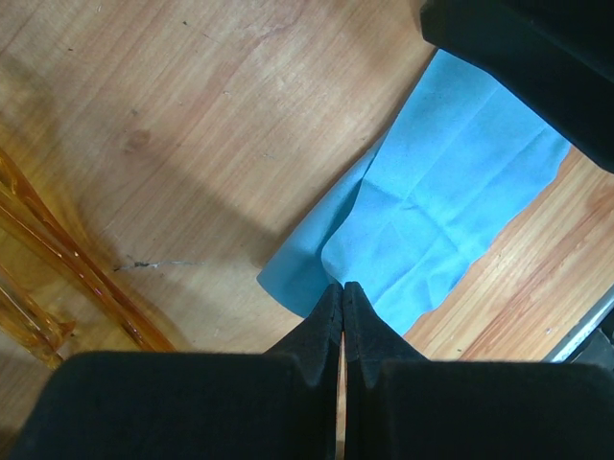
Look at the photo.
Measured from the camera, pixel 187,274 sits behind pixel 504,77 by 3.7cm.
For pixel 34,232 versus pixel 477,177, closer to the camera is pixel 34,232.
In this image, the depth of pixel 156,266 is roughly 14.8cm.
